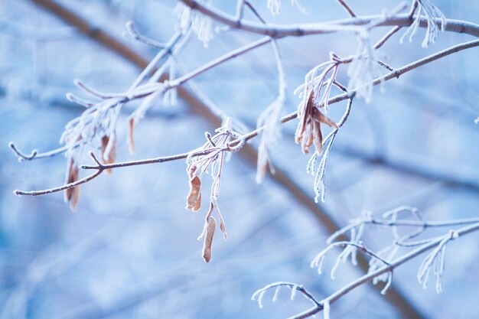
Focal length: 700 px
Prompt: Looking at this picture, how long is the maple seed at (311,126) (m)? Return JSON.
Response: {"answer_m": 0.040}

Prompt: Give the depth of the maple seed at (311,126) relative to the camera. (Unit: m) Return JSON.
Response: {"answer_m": 0.452}

